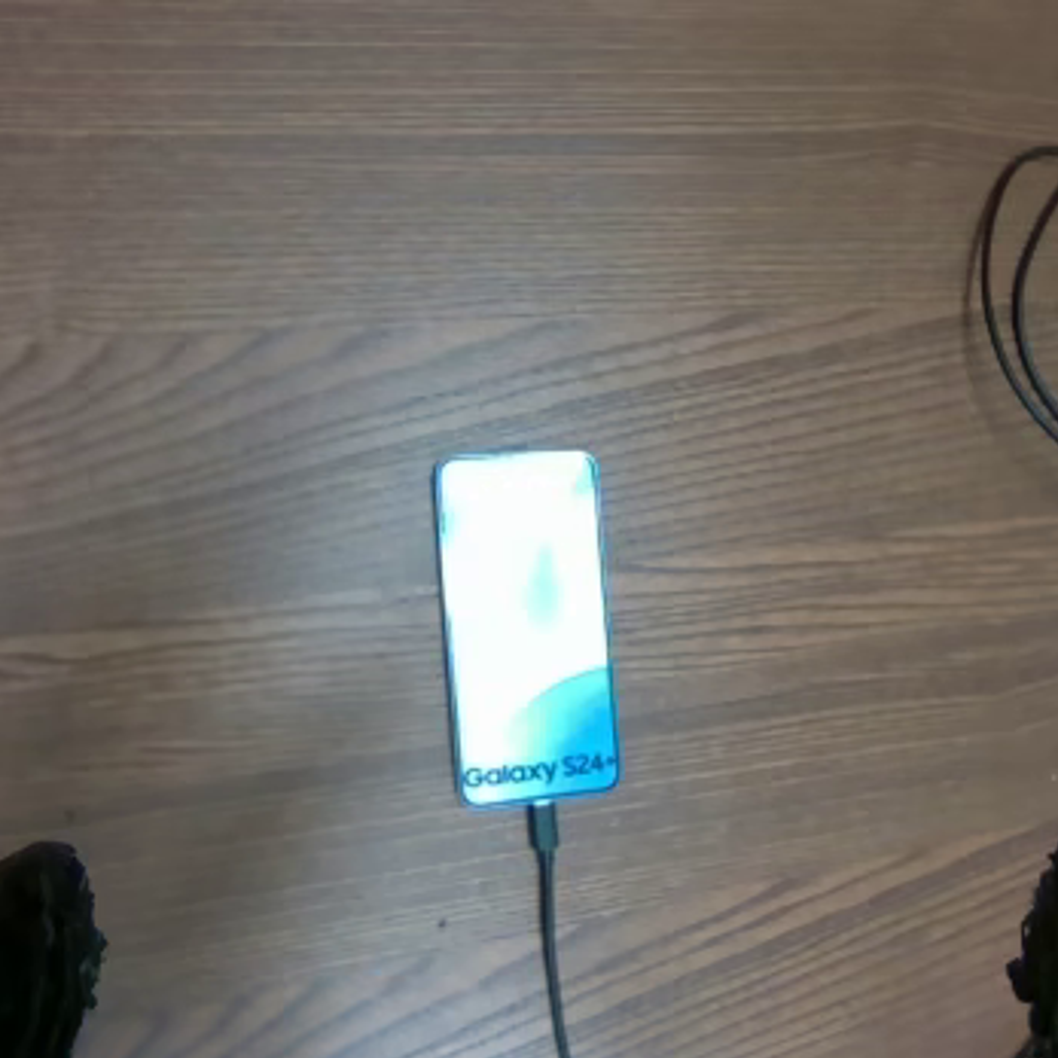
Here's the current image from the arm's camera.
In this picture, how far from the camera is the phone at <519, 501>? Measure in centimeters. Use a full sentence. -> Measured from the camera, the phone at <519, 501> is 45.5 centimeters away.
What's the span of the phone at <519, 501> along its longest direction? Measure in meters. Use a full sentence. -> End to end, the phone at <519, 501> spans about 0.159 meters.
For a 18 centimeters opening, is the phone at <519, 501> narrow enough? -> yep
